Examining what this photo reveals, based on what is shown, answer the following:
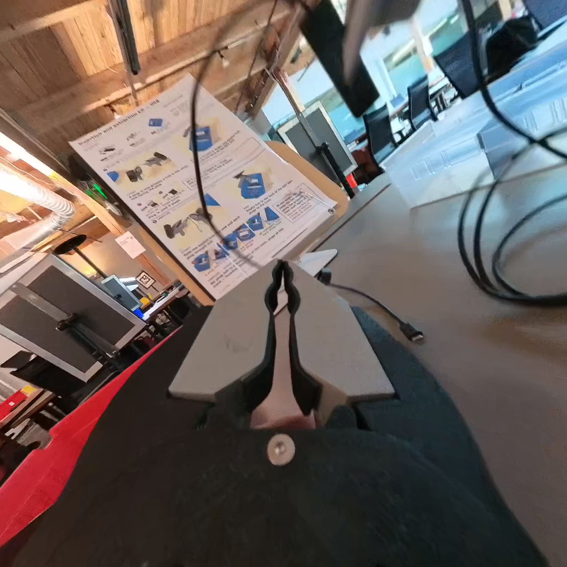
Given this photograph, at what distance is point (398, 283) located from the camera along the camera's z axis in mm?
296

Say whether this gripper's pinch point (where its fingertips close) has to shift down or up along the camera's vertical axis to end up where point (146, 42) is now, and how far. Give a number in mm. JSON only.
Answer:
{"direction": "up", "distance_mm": 3236}

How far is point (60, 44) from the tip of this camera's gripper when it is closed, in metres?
4.275

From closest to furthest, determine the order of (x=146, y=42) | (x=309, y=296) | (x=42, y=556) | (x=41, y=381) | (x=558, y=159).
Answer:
1. (x=42, y=556)
2. (x=309, y=296)
3. (x=558, y=159)
4. (x=41, y=381)
5. (x=146, y=42)

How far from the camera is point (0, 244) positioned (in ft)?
12.903

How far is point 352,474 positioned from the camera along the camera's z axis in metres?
0.046

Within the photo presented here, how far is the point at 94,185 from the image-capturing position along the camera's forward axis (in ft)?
14.968

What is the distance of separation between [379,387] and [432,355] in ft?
0.529

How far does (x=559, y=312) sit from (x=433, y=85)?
542.7 centimetres

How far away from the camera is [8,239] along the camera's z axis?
13.039 feet

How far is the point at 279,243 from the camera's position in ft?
1.315

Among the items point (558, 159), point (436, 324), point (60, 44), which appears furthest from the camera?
point (60, 44)

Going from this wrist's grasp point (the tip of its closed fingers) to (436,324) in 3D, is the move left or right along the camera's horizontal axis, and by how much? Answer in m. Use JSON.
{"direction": "right", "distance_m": 0.138}

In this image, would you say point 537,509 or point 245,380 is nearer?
point 245,380

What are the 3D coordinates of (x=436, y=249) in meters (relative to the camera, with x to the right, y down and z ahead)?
(0.196, -0.043, 0.304)

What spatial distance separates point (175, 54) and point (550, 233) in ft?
16.422

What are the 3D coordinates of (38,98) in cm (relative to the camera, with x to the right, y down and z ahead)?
(-301.8, -227.6, 293.1)

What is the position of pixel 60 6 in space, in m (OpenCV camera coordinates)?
(-1.932, -2.392, 2.057)

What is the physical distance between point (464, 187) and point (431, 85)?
5311mm

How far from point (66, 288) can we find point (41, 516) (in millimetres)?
637

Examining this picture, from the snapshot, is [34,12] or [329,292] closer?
[329,292]

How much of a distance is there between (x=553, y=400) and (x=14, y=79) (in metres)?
4.525

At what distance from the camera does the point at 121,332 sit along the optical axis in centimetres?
71.5

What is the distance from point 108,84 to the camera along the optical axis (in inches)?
126.07

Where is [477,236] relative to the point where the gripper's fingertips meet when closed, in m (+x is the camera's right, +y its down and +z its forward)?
(0.227, -0.040, 0.126)

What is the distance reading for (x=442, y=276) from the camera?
259 millimetres

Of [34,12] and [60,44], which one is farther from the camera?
[60,44]
